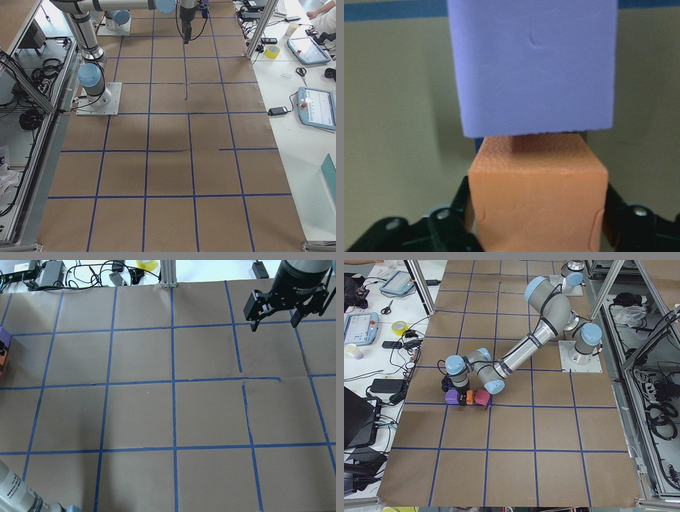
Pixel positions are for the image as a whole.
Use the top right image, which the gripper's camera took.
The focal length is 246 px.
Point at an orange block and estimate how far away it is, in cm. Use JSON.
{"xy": [538, 199], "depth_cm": 10.7}
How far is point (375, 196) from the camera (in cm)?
17.8
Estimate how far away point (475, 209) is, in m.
0.11
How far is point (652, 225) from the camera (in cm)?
9.9
